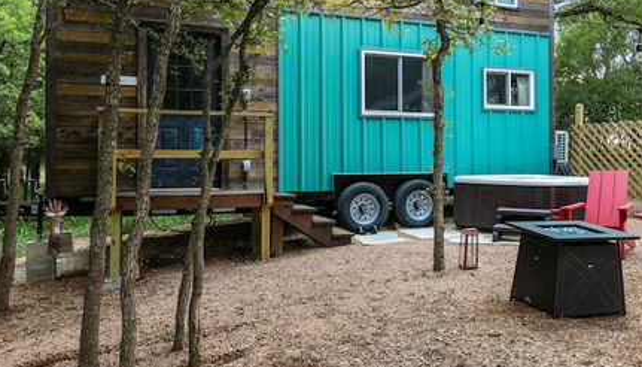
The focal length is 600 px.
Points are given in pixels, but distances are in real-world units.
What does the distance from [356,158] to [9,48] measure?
8.16 meters

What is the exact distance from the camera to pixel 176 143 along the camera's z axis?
6788 millimetres

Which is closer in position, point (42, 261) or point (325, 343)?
point (325, 343)

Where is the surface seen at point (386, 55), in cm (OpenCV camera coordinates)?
(88, -169, 778)

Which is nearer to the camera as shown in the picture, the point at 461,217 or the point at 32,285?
the point at 32,285

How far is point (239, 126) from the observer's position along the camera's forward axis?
710 centimetres

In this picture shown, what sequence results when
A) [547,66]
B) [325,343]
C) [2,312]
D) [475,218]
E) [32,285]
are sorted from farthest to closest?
1. [547,66]
2. [475,218]
3. [32,285]
4. [2,312]
5. [325,343]

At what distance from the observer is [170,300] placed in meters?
4.79

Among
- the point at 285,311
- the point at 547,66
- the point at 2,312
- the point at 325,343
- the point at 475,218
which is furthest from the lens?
the point at 547,66

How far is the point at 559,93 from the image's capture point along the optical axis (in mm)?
15793

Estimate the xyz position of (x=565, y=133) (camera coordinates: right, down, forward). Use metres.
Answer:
(4.01, -0.82, 9.37)

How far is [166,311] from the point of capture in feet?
14.7

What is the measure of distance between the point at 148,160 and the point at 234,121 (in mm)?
4325

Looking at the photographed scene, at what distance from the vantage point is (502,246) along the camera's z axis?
19.4ft

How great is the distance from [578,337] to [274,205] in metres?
3.76

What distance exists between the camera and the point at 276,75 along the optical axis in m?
7.31

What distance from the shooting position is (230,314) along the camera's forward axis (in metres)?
4.19

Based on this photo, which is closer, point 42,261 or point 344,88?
point 42,261

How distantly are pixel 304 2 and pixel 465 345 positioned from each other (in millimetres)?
2645

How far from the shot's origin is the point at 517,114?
27.8 feet

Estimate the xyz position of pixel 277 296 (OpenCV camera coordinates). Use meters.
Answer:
(-0.31, 0.84, 4.57)

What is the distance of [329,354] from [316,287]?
1.70 metres

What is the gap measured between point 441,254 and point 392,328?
1.61 m
